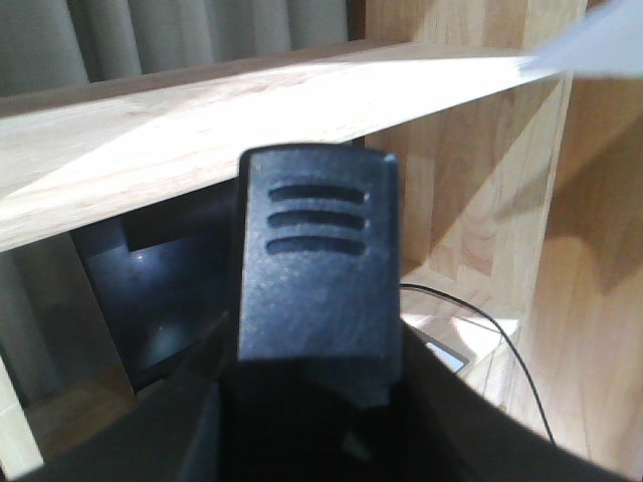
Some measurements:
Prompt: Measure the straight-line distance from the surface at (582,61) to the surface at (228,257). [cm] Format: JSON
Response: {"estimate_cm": 44.5}

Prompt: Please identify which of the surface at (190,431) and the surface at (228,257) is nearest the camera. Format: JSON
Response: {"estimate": "surface at (190,431)"}

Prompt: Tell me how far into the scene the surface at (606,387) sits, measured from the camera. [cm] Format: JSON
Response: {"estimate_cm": 69.3}

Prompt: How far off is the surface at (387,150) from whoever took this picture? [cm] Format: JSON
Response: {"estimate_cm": 76.2}

